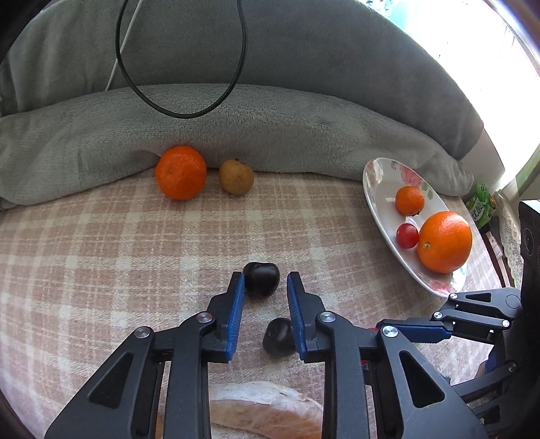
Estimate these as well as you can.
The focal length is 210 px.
Which of the cherry tomato at [407, 233] or the brownish fruit at [237, 177] would a right-to-left scan of the image pass over first? the cherry tomato
Suppose the picture is mirrored top-to-bottom. Is the brownish fruit at [237, 177] then to the right or left of the cherry tomato at [407, 233]? left
If a crop mistakenly cut the tangerine at [181, 170] out of the photo, which half was kept, left or right? right
Suppose the image were accidentally flipped top-to-bottom. On which side of centre would the floral plate at [385, 176] then be, left or right? right
